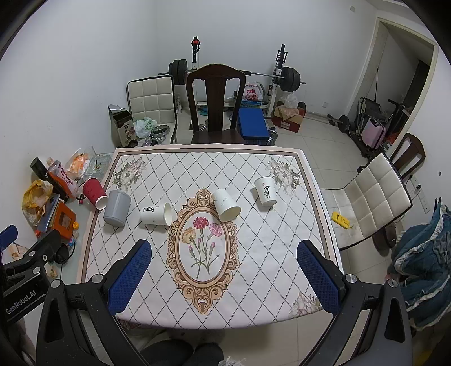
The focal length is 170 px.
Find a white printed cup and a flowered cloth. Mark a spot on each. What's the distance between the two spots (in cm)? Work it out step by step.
White printed cup: pixel (155, 214), depth ~ 48.1 cm
Flowered cloth: pixel (254, 253), depth ~ 49.1 cm
Gap in the image plane ~ 31.4 cm
Depth gap = 49.1 - 48.1 = 1.0 cm
Straight-line distance = sqrt(gap in the image plane**2 + depth gap**2) = sqrt(31.4**2 + 1.0**2) = 31.4 cm
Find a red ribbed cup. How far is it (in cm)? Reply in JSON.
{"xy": [94, 193], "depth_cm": 49.9}
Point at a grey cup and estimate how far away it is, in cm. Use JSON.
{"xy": [117, 208], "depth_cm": 47.4}
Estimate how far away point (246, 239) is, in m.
0.516
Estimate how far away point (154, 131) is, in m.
1.235
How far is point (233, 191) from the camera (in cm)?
61.7
